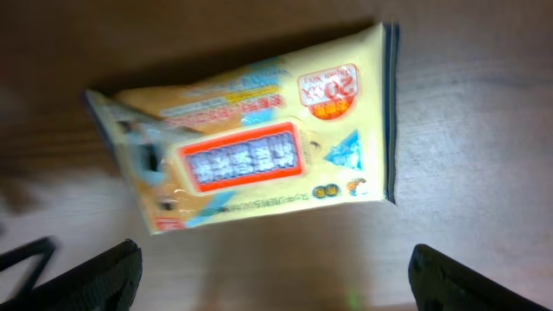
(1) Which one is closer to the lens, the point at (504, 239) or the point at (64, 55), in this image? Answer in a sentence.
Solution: Of the point at (504, 239) and the point at (64, 55), the lower depth value goes to the point at (64, 55).
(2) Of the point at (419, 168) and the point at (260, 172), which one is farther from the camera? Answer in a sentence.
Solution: Looking at the point at (260, 172) and the point at (419, 168), the one further back is the point at (419, 168).
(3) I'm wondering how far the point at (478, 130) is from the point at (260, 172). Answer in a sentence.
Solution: From the point at (260, 172) to the point at (478, 130) it is 18.0 centimeters.
